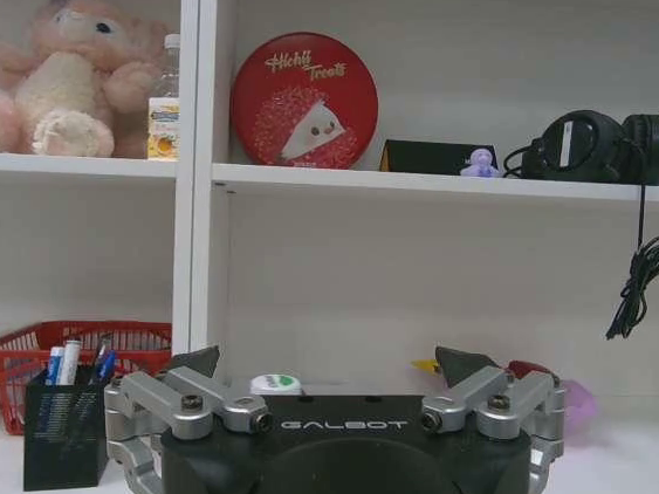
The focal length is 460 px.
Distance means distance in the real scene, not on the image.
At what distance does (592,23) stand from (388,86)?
36.5 centimetres

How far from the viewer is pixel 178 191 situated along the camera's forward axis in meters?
0.492

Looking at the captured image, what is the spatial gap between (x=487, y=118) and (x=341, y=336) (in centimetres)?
43.7

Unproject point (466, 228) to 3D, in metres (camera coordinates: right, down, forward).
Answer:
(0.228, -0.030, 0.782)

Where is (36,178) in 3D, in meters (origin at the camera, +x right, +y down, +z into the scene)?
(-0.362, -0.085, 0.546)

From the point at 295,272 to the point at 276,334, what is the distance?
107mm

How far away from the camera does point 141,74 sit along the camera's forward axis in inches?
23.06

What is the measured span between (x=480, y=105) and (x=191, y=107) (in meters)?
0.496

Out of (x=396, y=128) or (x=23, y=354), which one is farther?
(x=396, y=128)

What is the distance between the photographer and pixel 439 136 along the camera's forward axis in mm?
768

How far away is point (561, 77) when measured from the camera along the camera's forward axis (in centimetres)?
78.8

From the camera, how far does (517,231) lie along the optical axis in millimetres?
794

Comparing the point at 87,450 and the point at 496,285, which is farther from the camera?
the point at 496,285

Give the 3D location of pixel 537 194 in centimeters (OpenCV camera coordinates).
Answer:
(24.1, -6.0, 54.4)

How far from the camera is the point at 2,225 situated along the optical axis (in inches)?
27.09

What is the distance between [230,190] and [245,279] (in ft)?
0.564

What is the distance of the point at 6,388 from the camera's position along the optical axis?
541 millimetres

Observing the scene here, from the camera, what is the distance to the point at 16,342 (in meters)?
0.616

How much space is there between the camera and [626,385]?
836mm

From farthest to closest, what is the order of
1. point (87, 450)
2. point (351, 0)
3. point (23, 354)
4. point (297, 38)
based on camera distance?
point (351, 0) > point (297, 38) > point (23, 354) > point (87, 450)

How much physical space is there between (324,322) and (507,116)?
0.459 m

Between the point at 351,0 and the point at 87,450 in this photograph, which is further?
the point at 351,0

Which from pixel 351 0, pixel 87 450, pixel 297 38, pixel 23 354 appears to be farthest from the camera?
pixel 351 0
